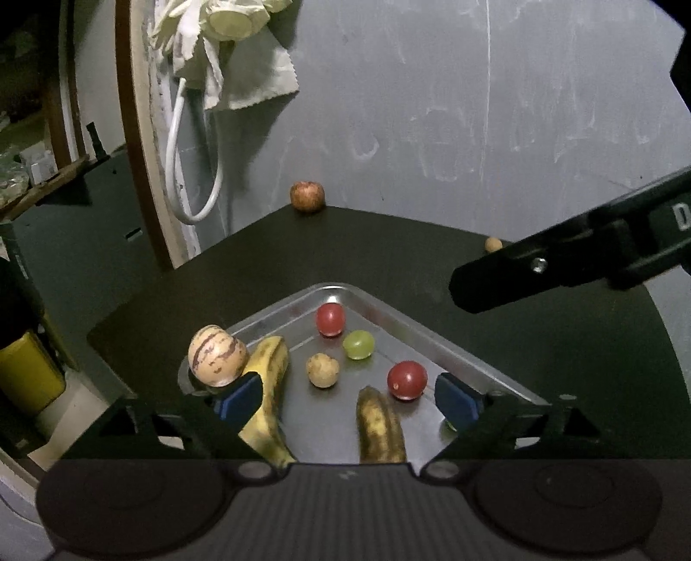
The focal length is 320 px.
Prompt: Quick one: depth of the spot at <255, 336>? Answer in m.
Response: 0.305 m

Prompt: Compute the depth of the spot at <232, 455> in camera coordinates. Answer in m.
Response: 0.066 m

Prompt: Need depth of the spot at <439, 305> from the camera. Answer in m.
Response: 0.347 m

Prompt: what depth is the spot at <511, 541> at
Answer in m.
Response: 0.035 m

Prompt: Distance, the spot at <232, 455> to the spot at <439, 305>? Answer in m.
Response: 0.310 m

